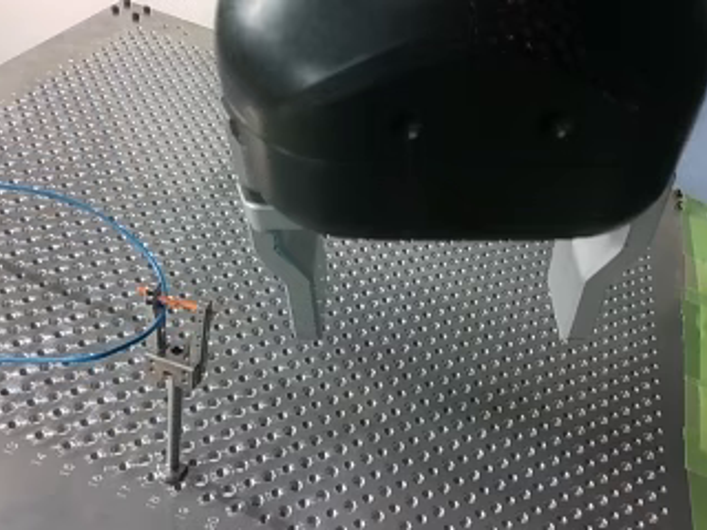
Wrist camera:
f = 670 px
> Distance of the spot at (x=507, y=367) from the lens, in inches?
23.2
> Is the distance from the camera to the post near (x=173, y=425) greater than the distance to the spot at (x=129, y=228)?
nope
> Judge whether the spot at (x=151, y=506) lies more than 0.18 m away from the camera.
yep
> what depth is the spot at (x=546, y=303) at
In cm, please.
66.6
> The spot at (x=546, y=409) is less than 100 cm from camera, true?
yep
